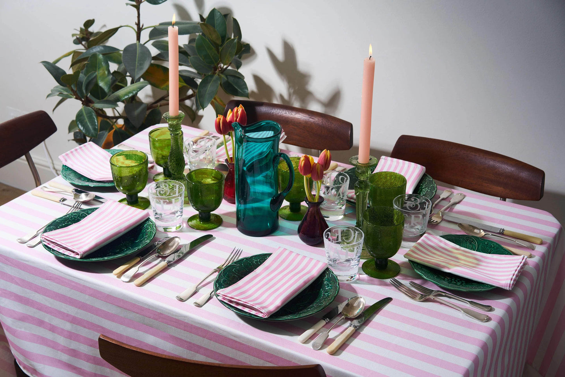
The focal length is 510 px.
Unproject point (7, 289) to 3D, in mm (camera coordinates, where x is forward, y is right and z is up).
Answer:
(1142, -618, -228)

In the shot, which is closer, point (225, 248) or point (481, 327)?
point (481, 327)

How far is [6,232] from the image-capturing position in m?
1.16

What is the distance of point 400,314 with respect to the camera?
92 centimetres

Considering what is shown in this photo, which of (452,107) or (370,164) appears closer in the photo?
(370,164)

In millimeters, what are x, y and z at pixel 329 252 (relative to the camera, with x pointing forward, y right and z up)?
(1010, 94, -126)

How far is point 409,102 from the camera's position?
2059 millimetres

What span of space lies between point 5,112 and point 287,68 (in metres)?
1.99

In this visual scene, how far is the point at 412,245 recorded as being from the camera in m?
1.13

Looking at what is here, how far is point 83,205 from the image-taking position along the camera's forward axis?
128cm

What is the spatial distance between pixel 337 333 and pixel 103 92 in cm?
161

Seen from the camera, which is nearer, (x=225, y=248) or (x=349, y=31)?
(x=225, y=248)

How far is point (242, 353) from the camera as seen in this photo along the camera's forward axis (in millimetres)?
886

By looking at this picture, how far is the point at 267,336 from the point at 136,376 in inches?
8.6

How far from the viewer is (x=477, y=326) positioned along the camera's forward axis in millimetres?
887

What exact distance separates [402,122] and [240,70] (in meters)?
0.82

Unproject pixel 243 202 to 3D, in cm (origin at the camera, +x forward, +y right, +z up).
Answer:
(113, -9, -3)

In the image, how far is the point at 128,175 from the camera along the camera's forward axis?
4.01 feet

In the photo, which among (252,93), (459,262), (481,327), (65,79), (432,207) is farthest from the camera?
(252,93)

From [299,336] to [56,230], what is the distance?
1.97 feet

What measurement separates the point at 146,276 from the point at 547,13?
1548 mm

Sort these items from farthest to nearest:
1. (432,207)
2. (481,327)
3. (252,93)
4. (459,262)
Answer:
1. (252,93)
2. (432,207)
3. (459,262)
4. (481,327)

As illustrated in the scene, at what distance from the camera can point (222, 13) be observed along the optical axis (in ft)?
7.68
